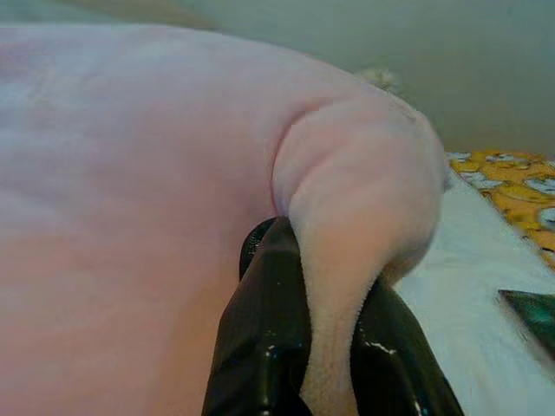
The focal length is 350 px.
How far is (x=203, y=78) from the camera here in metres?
0.12

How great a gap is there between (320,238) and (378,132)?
3.4 centimetres

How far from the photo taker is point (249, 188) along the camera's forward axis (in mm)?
108

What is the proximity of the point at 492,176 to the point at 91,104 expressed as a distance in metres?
1.07

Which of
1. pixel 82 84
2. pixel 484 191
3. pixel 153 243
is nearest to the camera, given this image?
pixel 153 243

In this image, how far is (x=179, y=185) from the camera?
109mm

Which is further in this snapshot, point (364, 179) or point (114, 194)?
point (114, 194)

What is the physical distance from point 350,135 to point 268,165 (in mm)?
30

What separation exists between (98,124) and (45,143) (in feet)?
0.06

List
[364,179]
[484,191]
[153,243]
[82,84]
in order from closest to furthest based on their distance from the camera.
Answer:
1. [364,179]
2. [153,243]
3. [82,84]
4. [484,191]

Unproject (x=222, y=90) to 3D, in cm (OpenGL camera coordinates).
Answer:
(-1.8, 3.9, -11.7)

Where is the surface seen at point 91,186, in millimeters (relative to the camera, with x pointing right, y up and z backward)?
(-57, 6, -108)

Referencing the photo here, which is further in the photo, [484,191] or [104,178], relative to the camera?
[484,191]

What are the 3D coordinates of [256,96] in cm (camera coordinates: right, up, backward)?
(-0.7, 3.6, -11.6)

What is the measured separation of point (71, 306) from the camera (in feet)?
0.29

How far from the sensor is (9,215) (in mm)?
104

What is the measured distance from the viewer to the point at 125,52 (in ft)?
0.43

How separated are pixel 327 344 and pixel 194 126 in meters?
0.08

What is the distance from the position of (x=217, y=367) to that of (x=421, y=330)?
0.04m

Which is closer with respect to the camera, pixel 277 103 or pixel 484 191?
pixel 277 103

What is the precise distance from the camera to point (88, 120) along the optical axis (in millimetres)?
120

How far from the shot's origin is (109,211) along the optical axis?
0.10 m

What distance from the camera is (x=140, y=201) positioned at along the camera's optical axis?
0.348 feet
